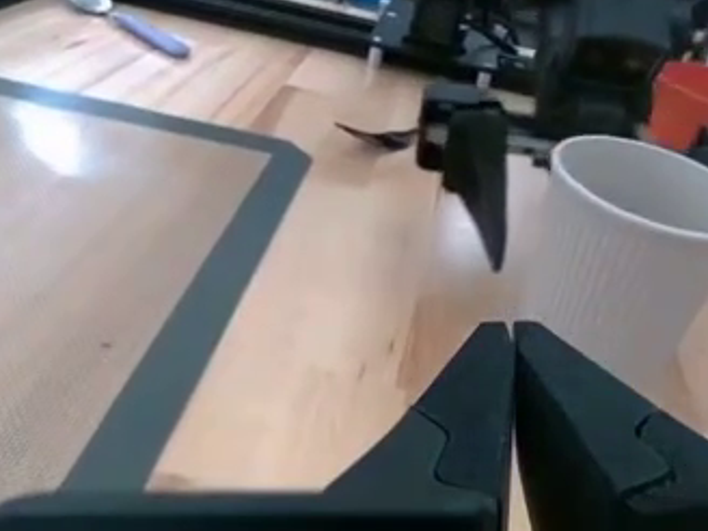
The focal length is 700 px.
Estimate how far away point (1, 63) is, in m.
0.49
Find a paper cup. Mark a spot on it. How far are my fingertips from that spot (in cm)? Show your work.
Where the fingertips would meet: pixel (515, 359), depth ≈ 11.0 cm
Paper cup: pixel (648, 270), depth ≈ 26.0 cm
Forward = object depth - fingertip depth = 26.0 - 11.0 = 15.0 cm
Right of the fingertips ≈ 6.3 cm
Down from the fingertips ≈ -0.7 cm
Total distance = sqrt(forward^2 + right^2 + down^2) = sqrt(15.0^2 + 6.3^2 + (-0.7)^2) = 16.3 cm
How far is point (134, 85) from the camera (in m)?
0.51
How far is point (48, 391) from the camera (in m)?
0.26
